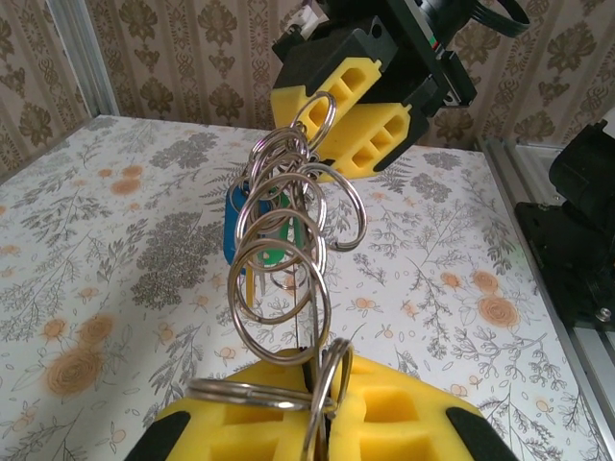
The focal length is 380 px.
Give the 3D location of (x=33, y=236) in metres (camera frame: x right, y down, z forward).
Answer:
(-0.332, 0.007, 0.443)

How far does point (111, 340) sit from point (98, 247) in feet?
0.46

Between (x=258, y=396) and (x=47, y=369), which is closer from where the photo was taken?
(x=258, y=396)

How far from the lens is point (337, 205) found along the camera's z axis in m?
0.51

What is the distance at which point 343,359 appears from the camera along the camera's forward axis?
3.23 inches

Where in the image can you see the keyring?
(289, 241)

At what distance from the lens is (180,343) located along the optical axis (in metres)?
0.34

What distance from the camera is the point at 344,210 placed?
0.50 meters

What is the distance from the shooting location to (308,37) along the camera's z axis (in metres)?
0.23

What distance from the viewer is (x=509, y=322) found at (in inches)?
14.63

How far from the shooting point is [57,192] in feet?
1.68

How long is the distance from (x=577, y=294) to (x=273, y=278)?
320mm

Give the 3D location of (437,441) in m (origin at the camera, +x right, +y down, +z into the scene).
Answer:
(0.019, 0.032, 0.057)

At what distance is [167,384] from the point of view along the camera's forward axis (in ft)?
1.02

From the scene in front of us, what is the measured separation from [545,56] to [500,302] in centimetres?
43.6

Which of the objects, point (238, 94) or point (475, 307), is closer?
point (475, 307)

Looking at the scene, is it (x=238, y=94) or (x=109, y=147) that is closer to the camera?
(x=109, y=147)

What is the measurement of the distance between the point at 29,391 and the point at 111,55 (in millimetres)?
616
